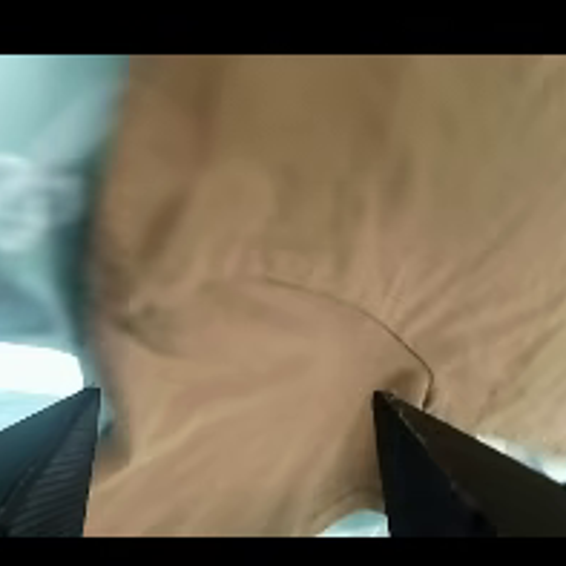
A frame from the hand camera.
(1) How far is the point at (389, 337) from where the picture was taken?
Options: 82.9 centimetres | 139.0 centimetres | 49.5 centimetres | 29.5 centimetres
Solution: 29.5 centimetres
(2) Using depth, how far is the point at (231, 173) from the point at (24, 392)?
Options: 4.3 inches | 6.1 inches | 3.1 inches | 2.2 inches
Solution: 3.1 inches
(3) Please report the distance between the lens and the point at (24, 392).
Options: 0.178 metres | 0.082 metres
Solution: 0.178 metres
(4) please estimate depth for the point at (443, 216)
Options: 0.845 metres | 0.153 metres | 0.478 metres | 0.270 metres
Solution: 0.270 metres
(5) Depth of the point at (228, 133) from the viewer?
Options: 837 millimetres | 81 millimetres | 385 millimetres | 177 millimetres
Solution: 177 millimetres
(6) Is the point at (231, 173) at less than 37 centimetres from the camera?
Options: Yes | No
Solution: Yes
